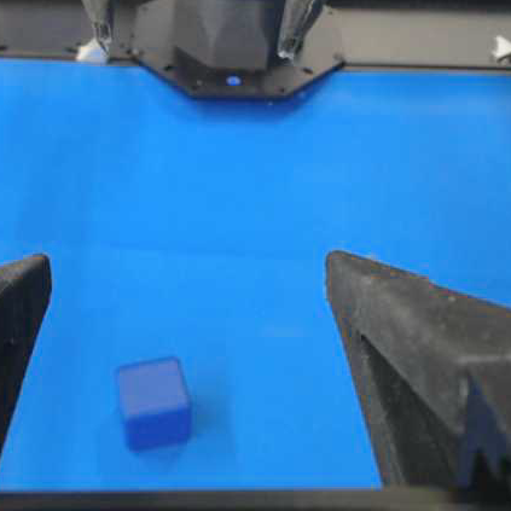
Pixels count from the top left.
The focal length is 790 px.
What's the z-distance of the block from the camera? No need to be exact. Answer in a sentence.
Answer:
It's about 0.46 metres away.
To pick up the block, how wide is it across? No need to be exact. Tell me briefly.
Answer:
About 0.04 metres, judging by the image.
